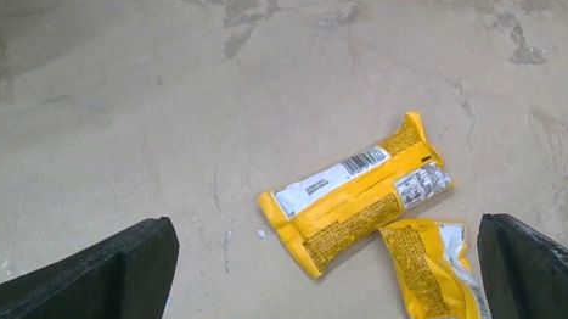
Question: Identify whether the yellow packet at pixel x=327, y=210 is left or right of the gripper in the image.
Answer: left

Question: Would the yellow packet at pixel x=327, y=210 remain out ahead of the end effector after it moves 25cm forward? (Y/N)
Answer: N

